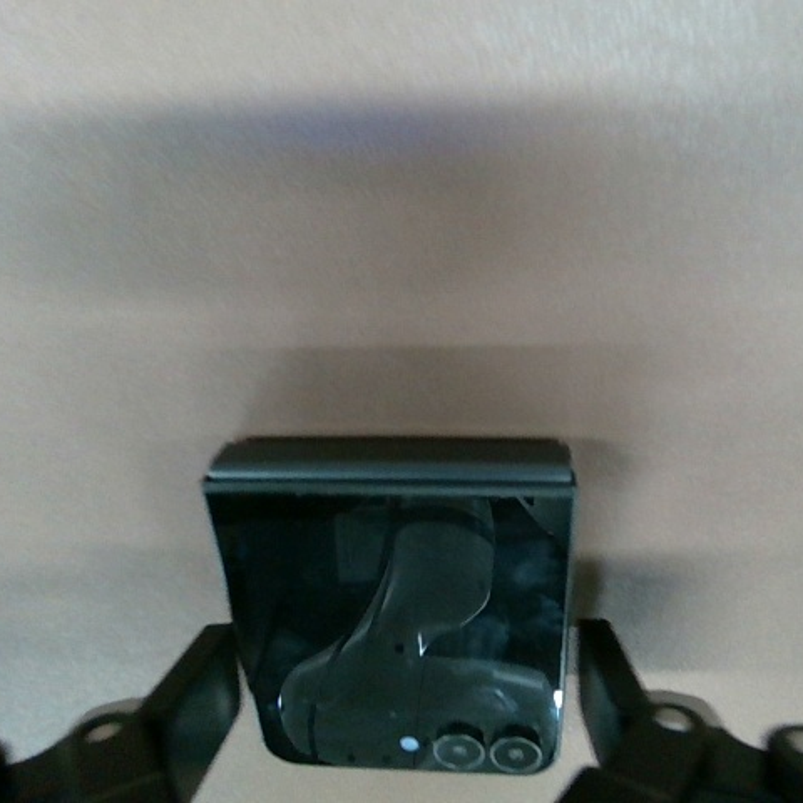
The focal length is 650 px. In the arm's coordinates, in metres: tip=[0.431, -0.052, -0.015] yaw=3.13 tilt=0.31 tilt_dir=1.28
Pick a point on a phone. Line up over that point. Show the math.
Phone: pixel (393, 604)
Where the gripper would land: (407, 639)
Error right in the picture ≈ 0.002 m
Error up in the picture ≈ 0.029 m
Picture right, in the arm's axes = (cos(yaw), sin(yaw)) = (cos(3.13), sin(3.13)) = (-1.000, 0.012)
Picture up, in the arm's axes = (-sin(yaw), cos(yaw)) = (-0.012, -1.000)
Move = error right × picture right + error up × picture up = 0.002 × (-1.000, 0.012) + 0.029 × (-0.012, -1.000) = (-0.002, -0.029) m
Target = tip + move = (0.431, -0.052) + (-0.002, -0.029) = (0.429, -0.081) m
Distance to move = √((-0.002)² + (-0.029)²) = 0.029 m
Lined up to begin with (within 0.02 m)? 0.029 ≥ 0.02, so no
